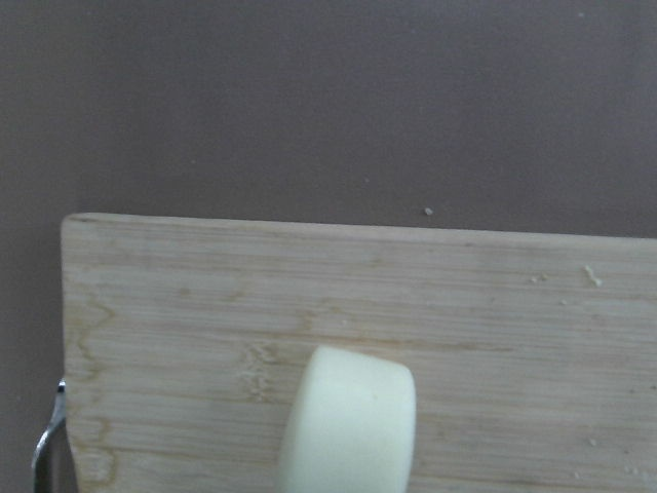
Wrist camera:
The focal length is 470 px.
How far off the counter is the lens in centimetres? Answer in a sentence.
The lens's height over the counter is 18.1 cm.
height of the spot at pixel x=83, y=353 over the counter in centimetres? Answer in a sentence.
Relative to the counter, the height of the spot at pixel x=83, y=353 is 2.0 cm.
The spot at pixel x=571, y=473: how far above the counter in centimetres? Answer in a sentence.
The spot at pixel x=571, y=473 is 1.9 cm above the counter.
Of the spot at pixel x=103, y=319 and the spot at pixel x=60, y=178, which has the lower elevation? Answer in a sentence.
The one that's lower is the spot at pixel x=60, y=178.
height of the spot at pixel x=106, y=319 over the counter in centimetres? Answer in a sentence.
Relative to the counter, the height of the spot at pixel x=106, y=319 is 2.0 cm.
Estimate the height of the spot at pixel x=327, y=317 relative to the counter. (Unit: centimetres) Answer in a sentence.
Relative to the counter, the height of the spot at pixel x=327, y=317 is 2.0 cm.
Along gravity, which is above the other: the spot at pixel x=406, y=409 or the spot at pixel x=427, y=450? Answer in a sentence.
The one that's higher is the spot at pixel x=406, y=409.
